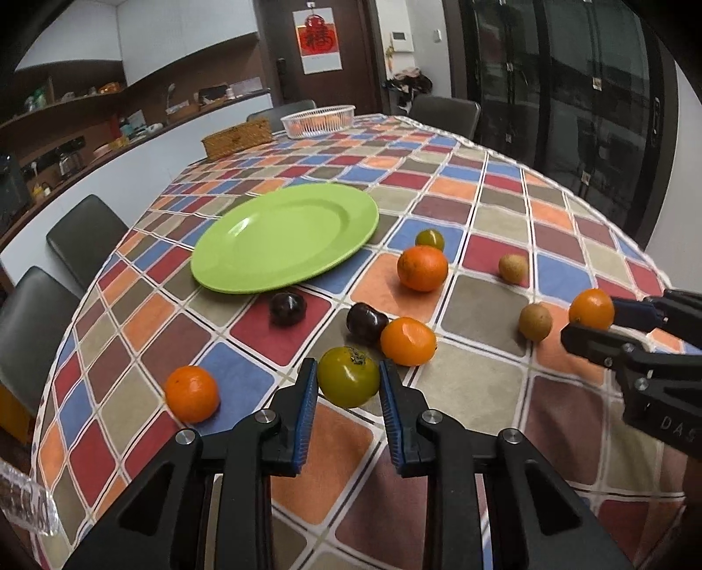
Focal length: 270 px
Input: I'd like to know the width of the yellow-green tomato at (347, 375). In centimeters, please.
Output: 2.7 centimeters.
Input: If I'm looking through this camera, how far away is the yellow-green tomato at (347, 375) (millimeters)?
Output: 107 millimeters.
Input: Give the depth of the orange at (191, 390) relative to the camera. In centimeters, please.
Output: 14.2 centimeters.
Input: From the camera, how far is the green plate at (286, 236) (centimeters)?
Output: 29.7 centimeters.
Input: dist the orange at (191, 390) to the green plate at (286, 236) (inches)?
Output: 8.0 inches.
